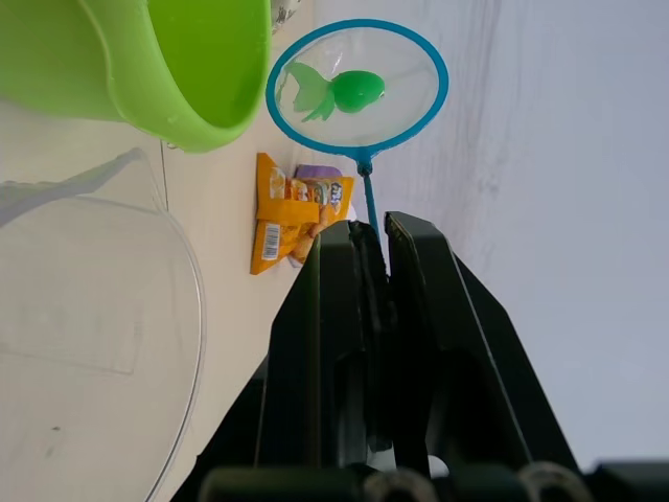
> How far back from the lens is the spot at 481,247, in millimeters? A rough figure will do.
720
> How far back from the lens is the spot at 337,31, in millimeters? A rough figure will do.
188
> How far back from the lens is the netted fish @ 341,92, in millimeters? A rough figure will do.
173
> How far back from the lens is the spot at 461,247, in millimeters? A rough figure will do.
726
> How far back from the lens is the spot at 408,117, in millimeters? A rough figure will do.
172
